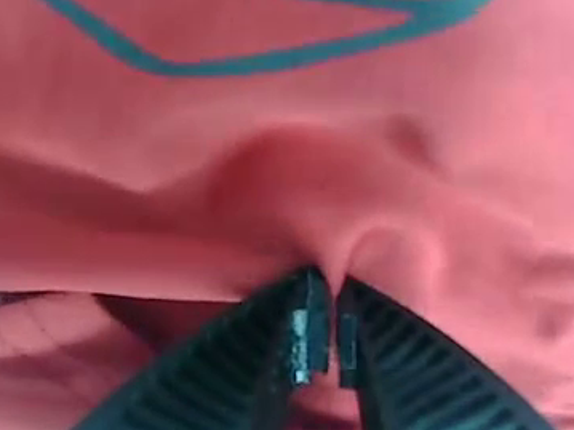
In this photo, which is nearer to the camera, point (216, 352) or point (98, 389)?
point (216, 352)

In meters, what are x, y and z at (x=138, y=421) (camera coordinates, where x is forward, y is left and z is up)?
(0.096, 0.019, -0.026)

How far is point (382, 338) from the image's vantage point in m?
0.11

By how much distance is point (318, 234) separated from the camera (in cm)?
13.3

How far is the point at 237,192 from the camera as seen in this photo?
0.14 m

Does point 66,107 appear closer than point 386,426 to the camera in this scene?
No

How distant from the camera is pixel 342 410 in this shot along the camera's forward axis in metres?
0.15

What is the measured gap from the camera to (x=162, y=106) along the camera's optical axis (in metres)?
0.13

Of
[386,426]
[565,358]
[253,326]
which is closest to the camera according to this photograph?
[386,426]

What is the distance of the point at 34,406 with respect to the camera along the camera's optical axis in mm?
153

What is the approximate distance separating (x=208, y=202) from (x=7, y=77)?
40 mm

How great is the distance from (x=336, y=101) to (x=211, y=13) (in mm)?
25

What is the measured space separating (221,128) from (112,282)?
0.04 metres

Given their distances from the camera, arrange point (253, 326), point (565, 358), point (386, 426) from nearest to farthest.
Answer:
point (386, 426)
point (253, 326)
point (565, 358)

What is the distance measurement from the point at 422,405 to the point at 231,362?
0.03 meters

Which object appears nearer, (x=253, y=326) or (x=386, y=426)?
(x=386, y=426)

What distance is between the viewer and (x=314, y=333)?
0.12m

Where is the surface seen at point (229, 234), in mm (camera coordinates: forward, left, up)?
(139, 11, -4)

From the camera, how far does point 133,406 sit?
3.87 inches

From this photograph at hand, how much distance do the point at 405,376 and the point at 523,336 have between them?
4.9 centimetres

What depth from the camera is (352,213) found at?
13.1cm

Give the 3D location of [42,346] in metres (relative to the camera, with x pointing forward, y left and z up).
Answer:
(0.152, 0.048, -0.026)
